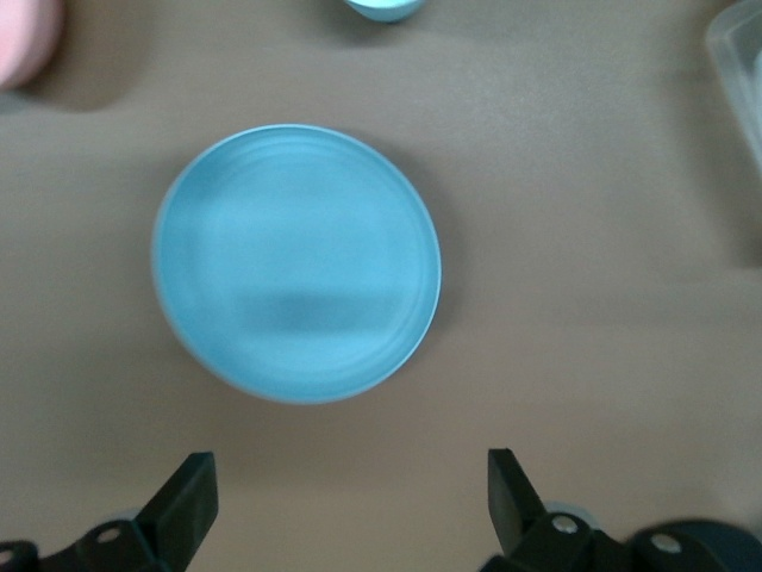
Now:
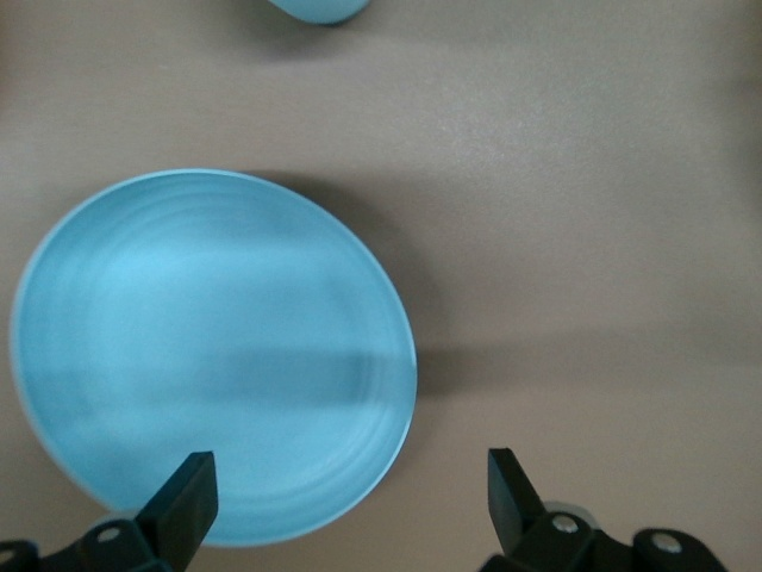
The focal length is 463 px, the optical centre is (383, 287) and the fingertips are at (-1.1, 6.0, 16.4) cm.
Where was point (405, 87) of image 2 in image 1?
[441, 70]
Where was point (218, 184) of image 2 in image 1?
[308, 136]
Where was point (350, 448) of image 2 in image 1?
[377, 347]
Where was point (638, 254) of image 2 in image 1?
[603, 198]
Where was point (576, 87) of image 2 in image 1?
[564, 73]
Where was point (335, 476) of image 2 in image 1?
[370, 361]
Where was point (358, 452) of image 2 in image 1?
[381, 351]
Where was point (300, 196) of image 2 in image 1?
[367, 146]
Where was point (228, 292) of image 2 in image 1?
[308, 222]
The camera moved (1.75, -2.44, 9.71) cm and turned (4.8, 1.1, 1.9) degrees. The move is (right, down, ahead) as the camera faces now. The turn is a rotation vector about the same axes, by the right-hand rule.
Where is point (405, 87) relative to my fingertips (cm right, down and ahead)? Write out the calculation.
Same point in image 1: (441, 70)
Lens distortion: small
Corrected for the turn = (441, 70) rotated by (-4.8, -1.1, -1.9) degrees = (424, 114)
Disparity in y = 114 - 87 = 27 px
Pixels from centre = 114 - 287 = -173 px
Depth = (focal length · move down - pixels from centre · move ahead) / disparity = (463 · (-2.44) - (-173) · 9.71) / 27 = (-1129.72 - (-1679.83)) / 27 = 550.11 / 27 = 20.4 cm
Right of the camera = (x - centre x) · depth / focal length = (405 - 383) · 20.4 / 463 = 1.0 cm
Down from the camera = (y - centre y) · depth / focal length = (87 - 287) · 20.4 / 463 = -8.8 cm
Offset = (right, down, depth) - fingertips = (1.0, -8.8, 20.4) - (-1.1, 6.0, 16.4) = (2.1, -14.8, 4.0) cm
Would closing now pinch that exact spot? no
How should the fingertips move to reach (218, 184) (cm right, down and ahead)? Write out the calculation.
Same point in image 1: (308, 136)
Lens distortion: small
Corrected for the turn = (308, 136) rotated by (-4.8, -1.1, -1.9) degrees = (296, 180)
Disparity in x = 296 - 218 = 78 px
Pixels from centre = 296 - 383 = -87 px
Depth = (focal length · move right - pixels from centre · move ahead) / disparity = (463 · 1.75 - (-87) · 9.71) / 78 = (810.25 - (-844.77)) / 78 = 1655.02 / 78 = 21.2 cm
Right of the camera = (x - centre x) · depth / focal length = (218 - 383) · 21.2 / 463 = -7.6 cm
Down from the camera = (y - centre y) · depth / focal length = (184 - 287) · 21.2 / 463 = -4.7 cm
Offset = (right, down, depth) - fingertips = (-7.6, -4.7, 21.2) - (-1.1, 6.0, 16.4) = (-6.5, -10.7, 4.8) cm
Would closing now pinch that exact spot? no
